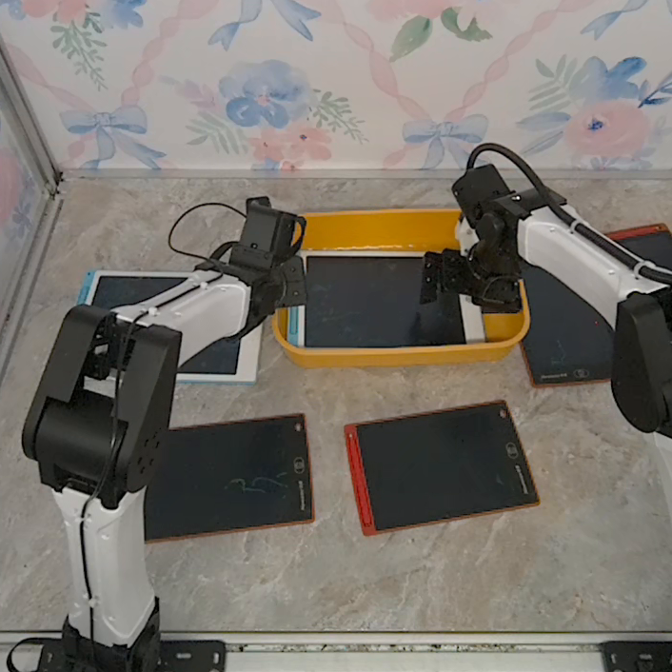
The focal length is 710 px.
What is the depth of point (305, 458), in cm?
91.0
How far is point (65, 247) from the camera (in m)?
1.13
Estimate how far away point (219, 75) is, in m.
1.11
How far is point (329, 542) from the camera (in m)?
0.85
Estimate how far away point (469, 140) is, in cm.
121.4
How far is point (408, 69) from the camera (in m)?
1.10
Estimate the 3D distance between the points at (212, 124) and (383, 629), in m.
0.79
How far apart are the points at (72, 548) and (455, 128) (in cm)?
85.7
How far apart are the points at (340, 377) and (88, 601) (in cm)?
44.9
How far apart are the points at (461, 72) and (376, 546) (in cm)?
69.4
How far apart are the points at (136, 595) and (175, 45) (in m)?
0.75
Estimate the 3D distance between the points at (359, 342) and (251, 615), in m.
0.36
